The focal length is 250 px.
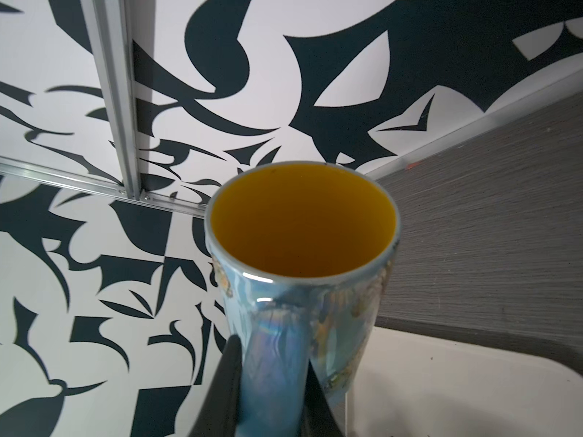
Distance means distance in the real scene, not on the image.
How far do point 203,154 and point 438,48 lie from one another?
1.303 ft

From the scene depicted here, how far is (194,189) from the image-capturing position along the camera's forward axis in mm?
641

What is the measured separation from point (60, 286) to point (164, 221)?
0.273 meters

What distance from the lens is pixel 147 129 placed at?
0.410 m

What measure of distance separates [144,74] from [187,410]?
76.5cm

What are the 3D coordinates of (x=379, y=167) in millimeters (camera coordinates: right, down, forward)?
(157, -86, 450)

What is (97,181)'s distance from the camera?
0.615 m

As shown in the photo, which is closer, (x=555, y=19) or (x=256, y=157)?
(x=555, y=19)

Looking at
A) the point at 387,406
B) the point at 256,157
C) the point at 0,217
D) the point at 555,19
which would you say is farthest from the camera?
the point at 0,217

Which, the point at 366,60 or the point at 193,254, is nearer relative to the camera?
the point at 366,60

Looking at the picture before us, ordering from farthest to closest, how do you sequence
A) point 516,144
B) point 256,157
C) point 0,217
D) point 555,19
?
1. point 0,217
2. point 256,157
3. point 516,144
4. point 555,19

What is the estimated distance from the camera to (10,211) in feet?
1.778

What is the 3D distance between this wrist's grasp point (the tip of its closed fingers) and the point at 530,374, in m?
0.269

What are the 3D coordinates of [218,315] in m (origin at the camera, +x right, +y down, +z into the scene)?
(-0.227, 0.280, 0.748)

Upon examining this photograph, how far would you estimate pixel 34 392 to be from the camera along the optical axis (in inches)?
20.12

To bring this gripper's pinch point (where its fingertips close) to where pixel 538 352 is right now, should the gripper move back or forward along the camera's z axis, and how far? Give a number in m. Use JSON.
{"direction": "forward", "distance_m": 0.136}

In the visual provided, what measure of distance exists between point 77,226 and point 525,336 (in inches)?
33.62

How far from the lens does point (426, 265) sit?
0.333 metres

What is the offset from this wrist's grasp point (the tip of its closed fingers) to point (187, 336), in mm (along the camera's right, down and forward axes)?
(-299, 267, 598)

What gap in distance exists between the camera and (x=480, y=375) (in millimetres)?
260

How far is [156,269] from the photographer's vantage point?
681 millimetres

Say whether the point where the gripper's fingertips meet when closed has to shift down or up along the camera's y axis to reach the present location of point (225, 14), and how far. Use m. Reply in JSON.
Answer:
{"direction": "up", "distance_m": 0.235}

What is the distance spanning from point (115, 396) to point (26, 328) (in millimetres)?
250

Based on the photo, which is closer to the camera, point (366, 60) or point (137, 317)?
point (366, 60)

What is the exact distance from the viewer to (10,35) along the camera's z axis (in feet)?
0.834

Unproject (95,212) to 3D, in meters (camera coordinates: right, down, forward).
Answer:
(-0.521, -0.014, 0.627)

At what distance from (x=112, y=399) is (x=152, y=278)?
0.279 meters
